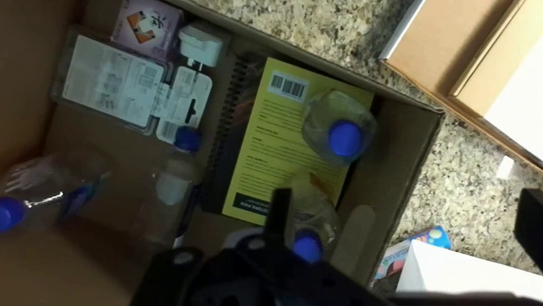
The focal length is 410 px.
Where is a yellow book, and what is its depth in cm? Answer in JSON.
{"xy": [276, 154], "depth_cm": 52.2}
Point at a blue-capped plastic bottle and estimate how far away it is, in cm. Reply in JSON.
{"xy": [339, 122], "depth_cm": 34.2}
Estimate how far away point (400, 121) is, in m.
0.402
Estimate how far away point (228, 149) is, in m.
0.547
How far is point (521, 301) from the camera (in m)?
0.096
